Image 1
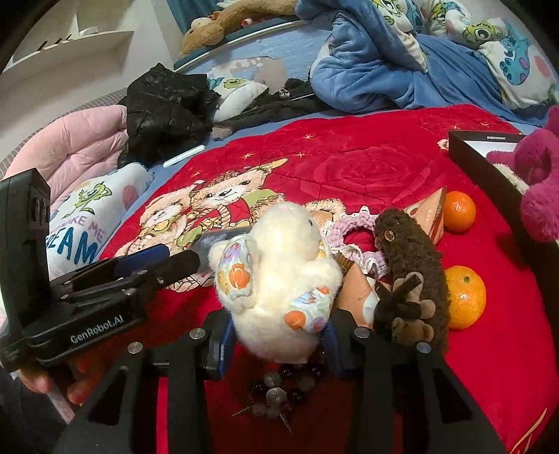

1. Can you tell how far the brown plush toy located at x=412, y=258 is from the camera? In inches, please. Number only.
3.9
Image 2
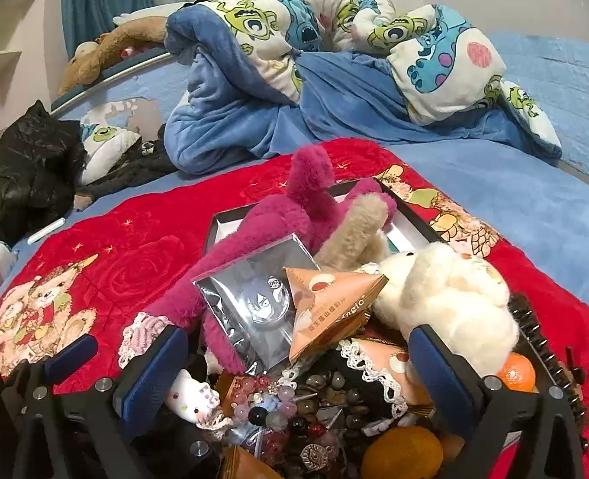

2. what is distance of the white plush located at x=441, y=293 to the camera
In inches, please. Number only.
3.9
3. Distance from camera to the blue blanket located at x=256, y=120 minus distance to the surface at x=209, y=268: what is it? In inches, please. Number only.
20.3
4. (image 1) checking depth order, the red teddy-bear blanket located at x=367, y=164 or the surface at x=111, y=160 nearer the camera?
red teddy-bear blanket located at x=367, y=164
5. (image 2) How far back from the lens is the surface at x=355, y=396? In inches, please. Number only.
4.4
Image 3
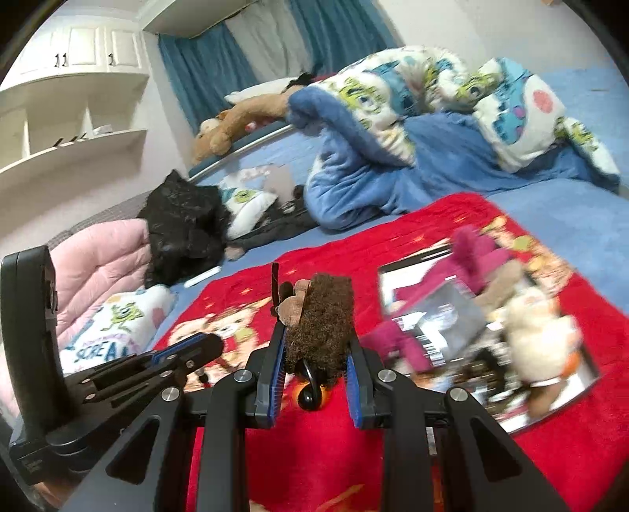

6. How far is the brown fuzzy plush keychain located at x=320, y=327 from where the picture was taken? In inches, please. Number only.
4.1
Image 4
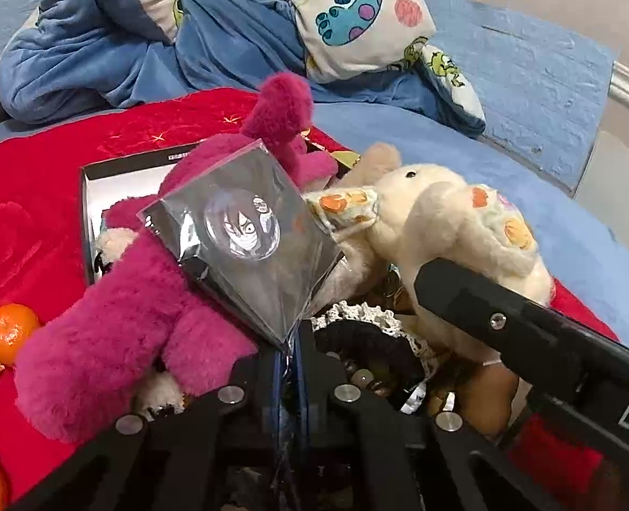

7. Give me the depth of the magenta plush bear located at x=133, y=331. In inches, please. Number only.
3.6
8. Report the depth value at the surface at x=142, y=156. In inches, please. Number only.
9.9
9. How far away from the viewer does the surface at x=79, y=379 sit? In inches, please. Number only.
3.0
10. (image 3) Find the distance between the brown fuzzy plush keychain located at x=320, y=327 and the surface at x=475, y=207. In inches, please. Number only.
22.7
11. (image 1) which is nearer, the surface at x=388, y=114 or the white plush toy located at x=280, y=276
white plush toy located at x=280, y=276
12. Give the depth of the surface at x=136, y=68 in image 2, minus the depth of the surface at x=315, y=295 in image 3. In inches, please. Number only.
28.4
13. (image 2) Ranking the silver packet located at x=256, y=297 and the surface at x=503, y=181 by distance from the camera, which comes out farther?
surface at x=503, y=181
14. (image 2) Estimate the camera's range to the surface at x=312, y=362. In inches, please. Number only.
5.2
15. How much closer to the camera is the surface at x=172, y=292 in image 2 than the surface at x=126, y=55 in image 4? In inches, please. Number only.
13.2
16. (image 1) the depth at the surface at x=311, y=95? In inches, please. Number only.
27.6
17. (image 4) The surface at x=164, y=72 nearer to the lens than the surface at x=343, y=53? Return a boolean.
true
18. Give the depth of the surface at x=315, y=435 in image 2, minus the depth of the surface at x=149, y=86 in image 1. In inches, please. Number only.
-23.2
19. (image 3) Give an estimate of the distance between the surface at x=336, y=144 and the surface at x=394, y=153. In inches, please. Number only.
7.5
